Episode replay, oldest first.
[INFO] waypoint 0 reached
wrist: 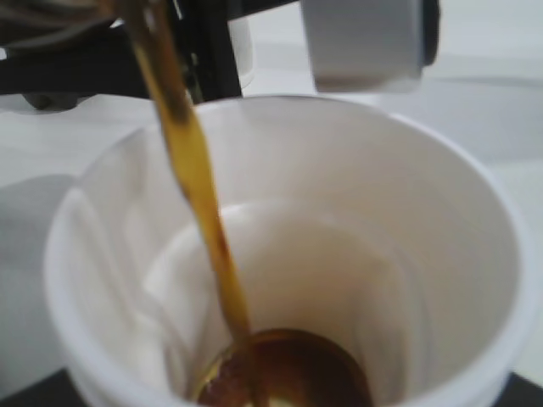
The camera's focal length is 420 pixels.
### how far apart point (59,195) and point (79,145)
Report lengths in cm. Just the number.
5.3

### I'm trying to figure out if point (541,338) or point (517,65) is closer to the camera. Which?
point (541,338)

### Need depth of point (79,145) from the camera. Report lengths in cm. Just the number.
28.6

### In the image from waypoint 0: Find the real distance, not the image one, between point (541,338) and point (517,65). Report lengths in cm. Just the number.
22.9

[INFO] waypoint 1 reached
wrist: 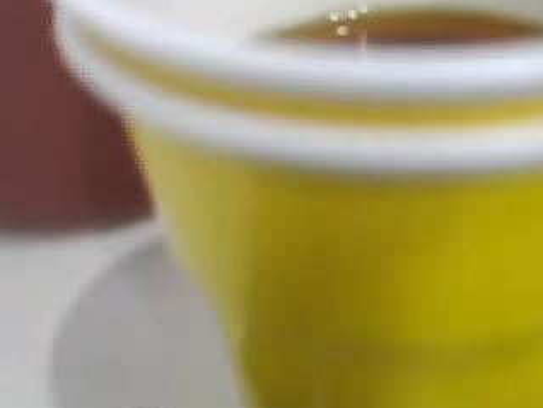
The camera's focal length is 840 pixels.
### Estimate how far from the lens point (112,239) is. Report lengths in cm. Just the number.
20.2

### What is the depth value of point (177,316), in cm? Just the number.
17.8

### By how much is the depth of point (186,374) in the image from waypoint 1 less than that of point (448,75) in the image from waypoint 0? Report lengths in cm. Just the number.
15.8

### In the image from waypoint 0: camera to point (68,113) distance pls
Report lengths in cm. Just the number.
32.2

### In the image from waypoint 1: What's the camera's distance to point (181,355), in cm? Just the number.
16.8

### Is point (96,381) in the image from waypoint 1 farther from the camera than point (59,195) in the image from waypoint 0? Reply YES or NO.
NO

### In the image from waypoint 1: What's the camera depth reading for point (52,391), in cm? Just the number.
16.4

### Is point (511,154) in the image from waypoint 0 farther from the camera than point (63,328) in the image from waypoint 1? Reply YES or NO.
YES

